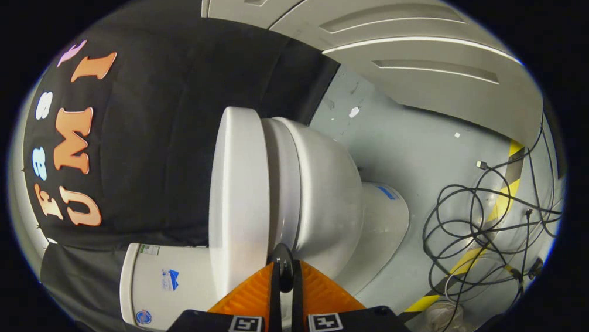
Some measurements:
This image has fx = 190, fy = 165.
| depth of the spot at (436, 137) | 36.4 centimeters |
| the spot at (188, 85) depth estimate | 66.3 centimeters |
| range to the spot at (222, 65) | 68.1 centimeters |
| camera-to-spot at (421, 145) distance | 40.1 centimeters |
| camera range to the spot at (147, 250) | 46.2 centimeters |
